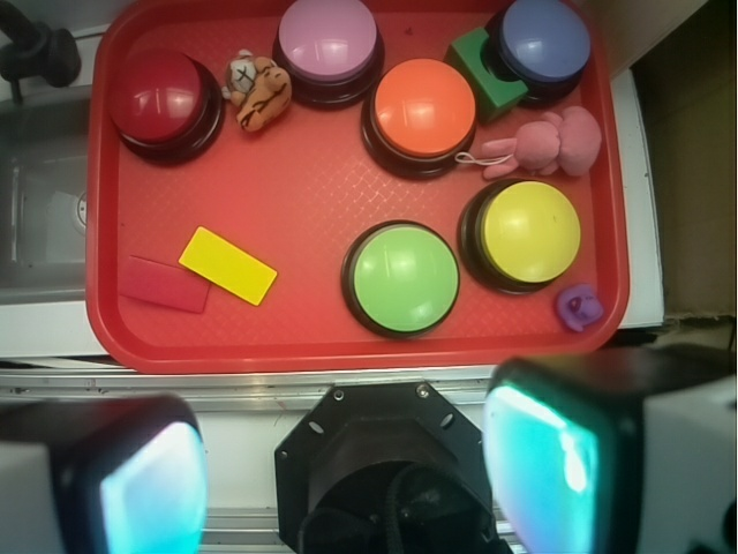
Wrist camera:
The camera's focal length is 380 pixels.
**Question:** Depth to the point at (165, 284), please. No need to be exact.
**Answer:** Approx. 27 centimetres

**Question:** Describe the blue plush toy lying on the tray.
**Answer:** The plush toy on the tray is pink, not blue.

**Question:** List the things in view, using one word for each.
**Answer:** Tray, buttons, blocks, toys, sink, gripper

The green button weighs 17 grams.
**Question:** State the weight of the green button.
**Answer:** 17 grams

**Question:** What's the distance from my viewpoint to the red tray at (310, 195)? No need to be exact.
**Answer:** Approx. 29 centimetres

**Question:** What's the straight distance from the point at (227, 267) over to the spot at pixel (537, 176)? No need to be exact.
**Answer:** Approx. 25 centimetres

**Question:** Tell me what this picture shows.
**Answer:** A robot gripper is over a red tray holding six colourful round buttons, a few blocks and small toys, with a sink at the left.

